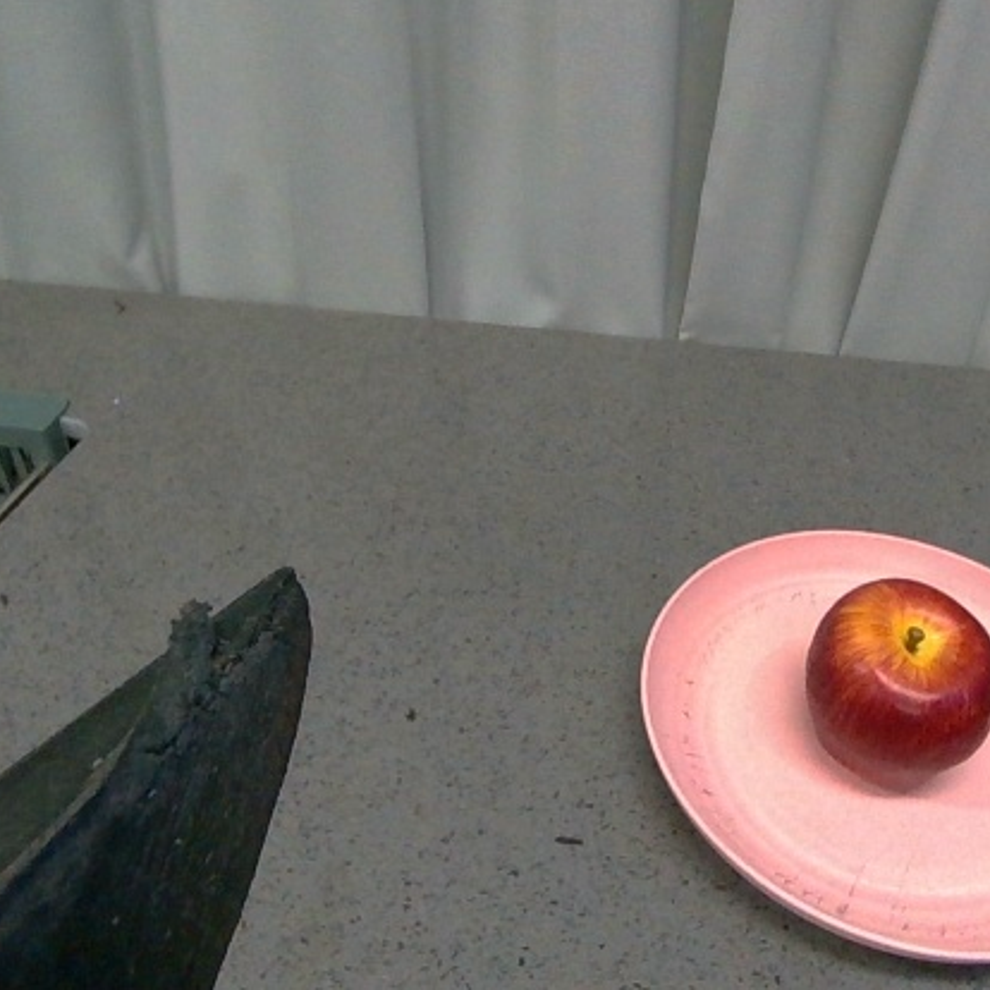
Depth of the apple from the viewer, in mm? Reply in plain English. Looks like 383 mm.
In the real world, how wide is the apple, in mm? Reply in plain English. The apple: about 79 mm.
